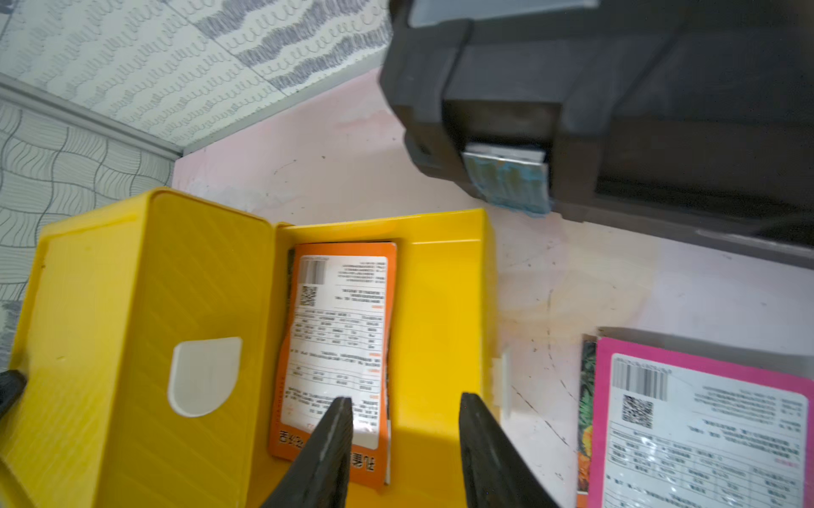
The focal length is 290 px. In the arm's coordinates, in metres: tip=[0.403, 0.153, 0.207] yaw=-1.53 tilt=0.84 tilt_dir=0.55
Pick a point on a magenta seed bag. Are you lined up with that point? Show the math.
Magenta seed bag: pixel (705, 422)
Spot straight below the gripper: (504, 358)
Error right in the image ≈ 0.125 m
Error up in the image ≈ -0.030 m
Image right, in the arm's axes = (cos(yaw), sin(yaw)) = (cos(-1.53), sin(-1.53)) = (0.041, -0.999)
Image up, in the arm's axes = (-sin(yaw), cos(yaw)) = (0.999, 0.041)
Move = error right × image right + error up × image up = 0.125 × (0.041, -0.999) + (-0.030) × (0.999, 0.041) = (-0.025, -0.126) m
Goal = tip + move = (0.403, 0.153) + (-0.025, -0.126) = (0.378, 0.027) m
Distance to move = √((-0.025)² + (-0.126)²) = 0.128 m
Lined up (within 0.02 m)? 0.128 ≥ 0.02, so no
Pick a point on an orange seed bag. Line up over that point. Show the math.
Orange seed bag: pixel (339, 335)
Spot straight below the gripper: (504, 358)
Error right in the image ≈ -0.117 m
Error up in the image ≈ 0.018 m
Image right, in the arm's axes = (cos(yaw), sin(yaw)) = (cos(-1.53), sin(-1.53)) = (0.041, -0.999)
Image up, in the arm's axes = (-sin(yaw), cos(yaw)) = (0.999, 0.041)
Move = error right × image right + error up × image up = -0.117 × (0.041, -0.999) + 0.018 × (0.999, 0.041) = (0.013, 0.118) m
Goal = tip + move = (0.403, 0.153) + (0.013, 0.118) = (0.416, 0.271) m
Distance to move = √(0.013² + 0.118²) = 0.119 m
Already lined up (within 0.02 m)? 0.119 ≥ 0.02, so no
